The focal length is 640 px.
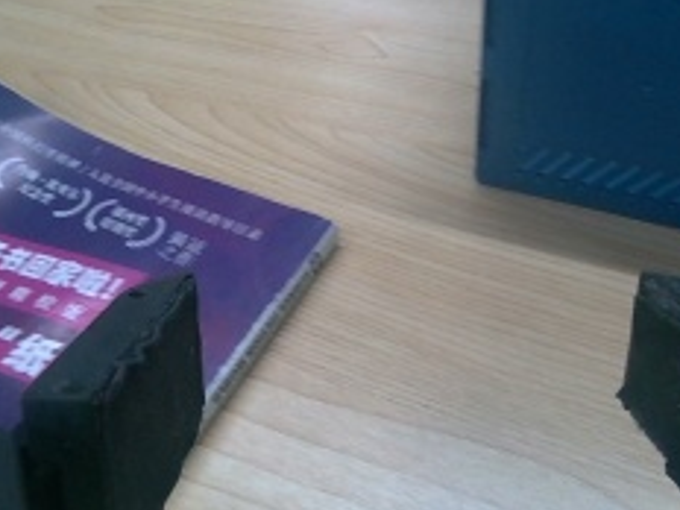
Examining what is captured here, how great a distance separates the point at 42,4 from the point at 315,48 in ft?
0.514

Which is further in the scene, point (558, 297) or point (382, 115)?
point (382, 115)

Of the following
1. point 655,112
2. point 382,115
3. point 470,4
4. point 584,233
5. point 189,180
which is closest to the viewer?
point 655,112

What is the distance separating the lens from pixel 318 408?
164mm

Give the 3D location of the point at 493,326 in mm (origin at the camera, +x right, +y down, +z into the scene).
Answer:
(42, 20, 173)

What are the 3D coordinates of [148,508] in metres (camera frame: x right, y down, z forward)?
(-0.021, 0.028, 0.069)

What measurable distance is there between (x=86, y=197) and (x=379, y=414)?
12.3cm

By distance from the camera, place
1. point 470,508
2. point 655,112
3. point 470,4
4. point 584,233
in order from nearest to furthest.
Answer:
point 470,508
point 655,112
point 584,233
point 470,4

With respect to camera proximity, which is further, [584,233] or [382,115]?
[382,115]

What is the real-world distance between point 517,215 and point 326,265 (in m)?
0.062

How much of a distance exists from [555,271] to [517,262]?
0.011 metres

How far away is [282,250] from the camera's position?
0.618 feet

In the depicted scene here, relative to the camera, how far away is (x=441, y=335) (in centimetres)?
17.3

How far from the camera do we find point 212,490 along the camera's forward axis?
6.02 inches

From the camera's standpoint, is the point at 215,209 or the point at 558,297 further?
the point at 215,209

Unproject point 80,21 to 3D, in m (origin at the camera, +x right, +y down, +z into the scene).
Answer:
(-0.124, -0.112, 0.312)

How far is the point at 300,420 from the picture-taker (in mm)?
162

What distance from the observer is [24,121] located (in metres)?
0.232

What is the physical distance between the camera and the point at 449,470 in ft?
0.489

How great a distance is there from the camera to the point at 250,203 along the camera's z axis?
0.203 m

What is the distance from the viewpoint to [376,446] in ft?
0.508

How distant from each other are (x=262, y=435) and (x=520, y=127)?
11.3 cm

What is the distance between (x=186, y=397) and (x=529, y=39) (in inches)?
5.18
